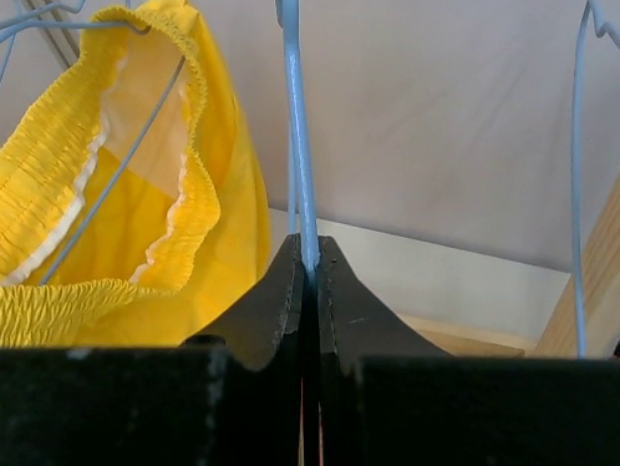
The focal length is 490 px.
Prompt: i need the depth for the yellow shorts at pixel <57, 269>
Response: 31.9 cm

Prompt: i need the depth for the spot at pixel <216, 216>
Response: 38.8 cm

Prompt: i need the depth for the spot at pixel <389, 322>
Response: 8.6 cm

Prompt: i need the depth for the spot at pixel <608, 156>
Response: 47.7 cm

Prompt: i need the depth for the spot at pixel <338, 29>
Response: 48.2 cm

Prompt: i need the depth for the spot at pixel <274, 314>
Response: 9.2 cm

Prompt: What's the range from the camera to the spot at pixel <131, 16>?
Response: 33.8 cm

